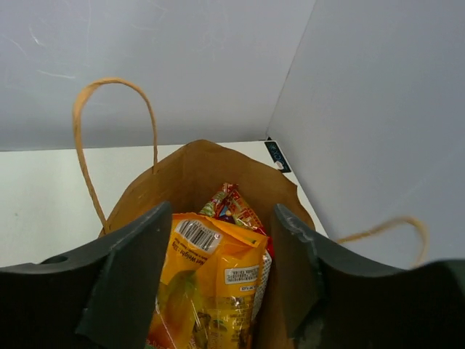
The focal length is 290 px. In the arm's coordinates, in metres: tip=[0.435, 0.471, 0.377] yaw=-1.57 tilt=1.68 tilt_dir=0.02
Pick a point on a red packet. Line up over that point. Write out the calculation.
Red packet: pixel (234, 203)
Spot straight below the gripper: (185, 316)
Offset right in the picture ≈ 0.037 m
Offset up in the picture ≈ 0.111 m
Picture right, in the arm's axes = (cos(yaw), sin(yaw)) = (cos(-1.57), sin(-1.57)) = (0.001, -1.000)
Picture up, in the arm's axes = (-sin(yaw), cos(yaw)) = (1.000, 0.001)
Move = offset right × picture right + offset up × picture up = 0.037 × (0.001, -1.000) + 0.111 × (1.000, 0.001) = (0.111, -0.037) m
New position = tip + move = (0.435, 0.471) + (0.111, -0.037) = (0.546, 0.434) m
Length of the move = √(0.111² + (-0.037)²) = 0.117 m
Already lined up (within 0.02 m)? 0.117 ≥ 0.02, so no
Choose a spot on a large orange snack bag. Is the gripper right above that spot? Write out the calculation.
Large orange snack bag: pixel (211, 283)
Spot straight below the gripper: (185, 316)
Offset right in the picture ≈ 0.018 m
Offset up in the picture ≈ 0.020 m
Picture right, in the arm's axes = (cos(yaw), sin(yaw)) = (cos(-1.57), sin(-1.57)) = (0.001, -1.000)
Picture up, in the arm's axes = (-sin(yaw), cos(yaw)) = (1.000, 0.001)
Move = offset right × picture right + offset up × picture up = 0.018 × (0.001, -1.000) + 0.020 × (1.000, 0.001) = (0.020, -0.018) m
New position = tip + move = (0.435, 0.471) + (0.020, -0.018) = (0.455, 0.453) m
Length of the move = √(0.020² + (-0.018)²) = 0.027 m
Lined up (within 0.02 m)? 0.027 ≥ 0.02, so no
